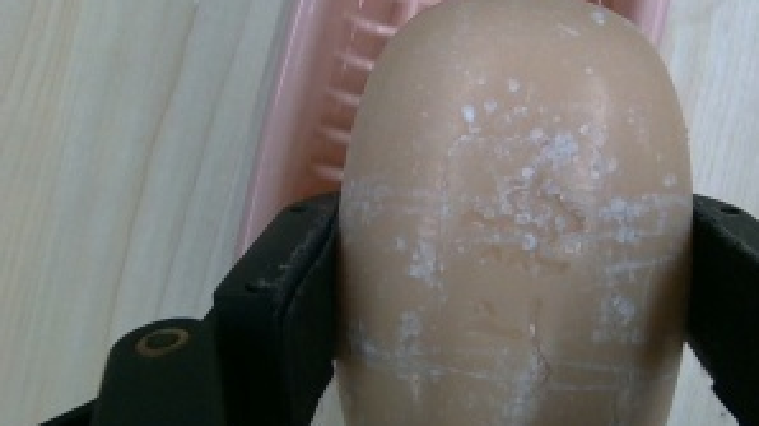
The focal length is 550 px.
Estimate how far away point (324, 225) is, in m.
0.08
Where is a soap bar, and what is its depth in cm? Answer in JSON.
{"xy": [515, 205], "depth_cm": 7.2}
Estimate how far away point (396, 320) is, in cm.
7.5
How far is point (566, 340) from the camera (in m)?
0.07
